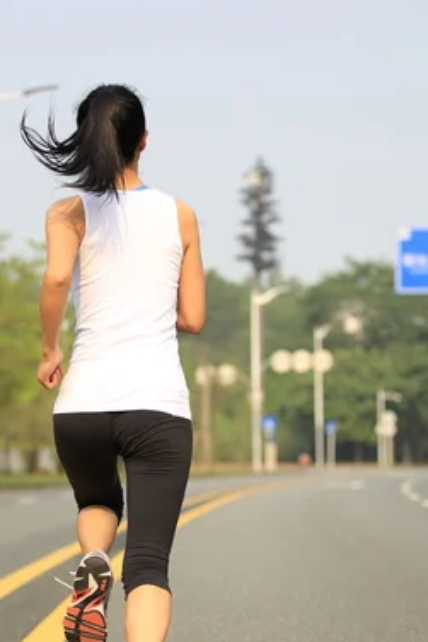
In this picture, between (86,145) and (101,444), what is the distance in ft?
2.92

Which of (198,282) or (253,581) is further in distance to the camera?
(253,581)

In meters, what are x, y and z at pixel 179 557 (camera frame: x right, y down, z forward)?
(-0.28, 1.95, 14.05)

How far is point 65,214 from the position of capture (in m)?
5.10

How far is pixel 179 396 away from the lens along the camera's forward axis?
16.5ft

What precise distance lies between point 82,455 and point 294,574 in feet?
24.6

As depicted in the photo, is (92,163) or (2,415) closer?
(92,163)

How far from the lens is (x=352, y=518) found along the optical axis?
22221 millimetres

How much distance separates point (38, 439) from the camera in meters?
58.4

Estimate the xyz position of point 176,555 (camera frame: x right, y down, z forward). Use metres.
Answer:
(-0.32, 1.97, 14.27)

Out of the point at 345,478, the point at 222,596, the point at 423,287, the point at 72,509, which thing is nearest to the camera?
the point at 222,596

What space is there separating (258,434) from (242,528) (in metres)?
57.8

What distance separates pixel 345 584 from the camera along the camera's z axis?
11.4m

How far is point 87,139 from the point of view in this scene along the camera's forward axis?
16.7ft

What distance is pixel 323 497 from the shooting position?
1246 inches

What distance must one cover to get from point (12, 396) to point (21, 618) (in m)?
37.9

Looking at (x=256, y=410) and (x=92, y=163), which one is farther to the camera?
(x=256, y=410)

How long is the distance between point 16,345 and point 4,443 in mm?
16973

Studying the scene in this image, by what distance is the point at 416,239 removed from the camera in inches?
1904

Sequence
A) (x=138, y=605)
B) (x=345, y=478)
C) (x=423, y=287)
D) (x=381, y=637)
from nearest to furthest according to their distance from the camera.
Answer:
(x=138, y=605) < (x=381, y=637) < (x=423, y=287) < (x=345, y=478)

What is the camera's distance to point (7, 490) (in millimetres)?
39874

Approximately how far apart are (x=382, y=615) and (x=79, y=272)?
4725 mm

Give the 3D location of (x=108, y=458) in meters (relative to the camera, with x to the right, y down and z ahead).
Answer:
(-0.32, 0.41, 5.08)
